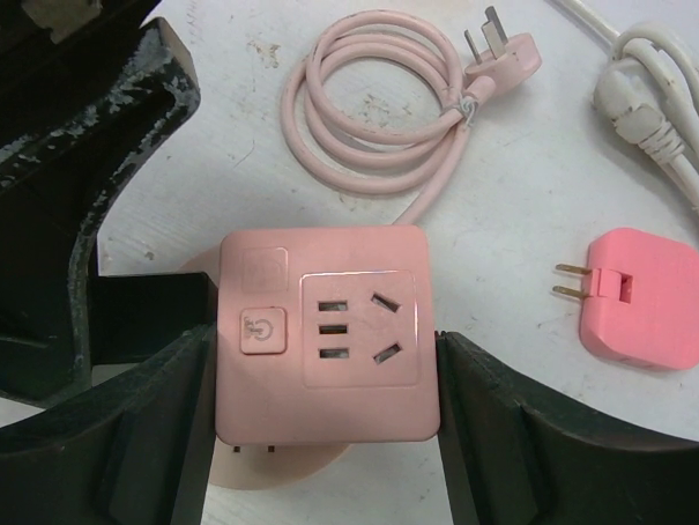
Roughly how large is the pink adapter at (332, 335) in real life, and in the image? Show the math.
True span ≈ 5.8 cm
Edge pixels: (217, 339), (433, 332)
Span in pixels = √((433 - 217)² + (339 - 332)²) = 216 px
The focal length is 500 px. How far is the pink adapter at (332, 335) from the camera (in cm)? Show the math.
Depth = focal length · true span / span in pixels = 500 · 5.8 / 216 = 13.4 cm
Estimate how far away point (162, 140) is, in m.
0.086
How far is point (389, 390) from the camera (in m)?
0.130
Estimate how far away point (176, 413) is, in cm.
10.3
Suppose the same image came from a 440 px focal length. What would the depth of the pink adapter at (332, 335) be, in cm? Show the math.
Depth = focal length · true span / span in pixels = 440 · 5.8 / 216 = 11.8 cm
